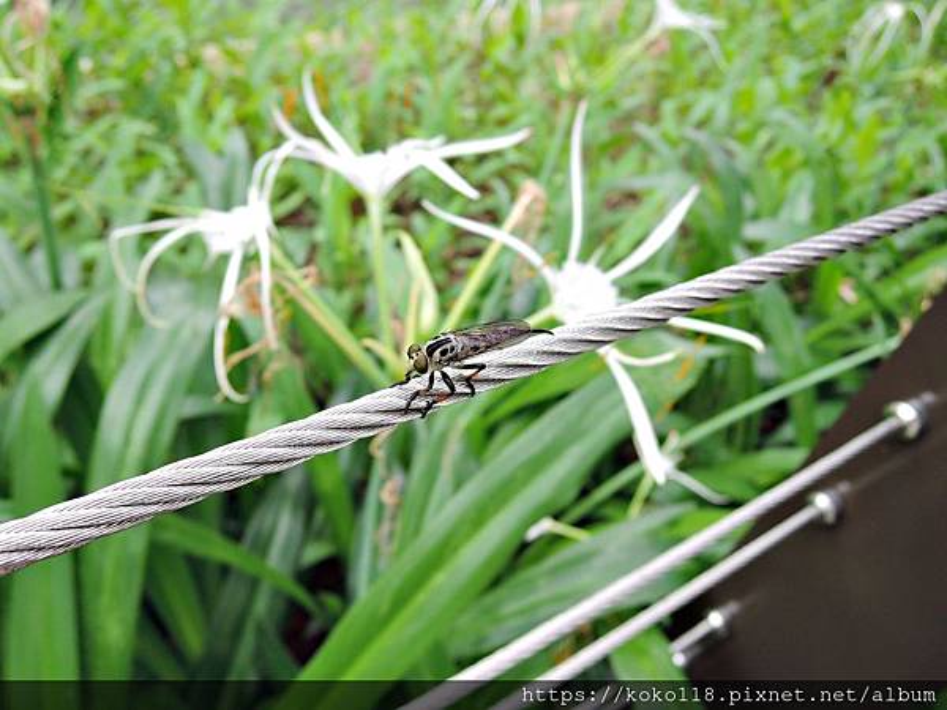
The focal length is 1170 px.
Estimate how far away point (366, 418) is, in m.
0.269
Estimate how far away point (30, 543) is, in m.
0.244
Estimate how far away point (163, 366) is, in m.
0.527
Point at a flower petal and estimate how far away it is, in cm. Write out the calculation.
Pixel: (576, 182)
Endpoints: (573, 261), (580, 101)
Apparent size = √((580 - 573)² + (261 - 101)²) = 160 px
Real size ≈ 6.1 cm
Depth = focal length · real size / apparent size = 1170 · 6.1 / 160 = 44.6 cm
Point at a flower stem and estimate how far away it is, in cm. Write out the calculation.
Pixel: (381, 270)
Endpoints: (373, 198), (389, 349)
Apparent size = √((389 - 373)² + (349 - 198)²) = 152 px
Real size ≈ 6.0 cm
Depth = focal length · real size / apparent size = 1170 · 6.0 / 152 = 46.2 cm
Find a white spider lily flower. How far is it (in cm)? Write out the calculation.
Pixel: (603, 294)
Endpoints: (572, 130), (711, 499)
Apparent size = √((711 - 572)² + (499 - 130)²) = 394 px
Real size ≈ 15.0 cm
Depth = focal length · real size / apparent size = 1170 · 15.0 / 394 = 44.5 cm
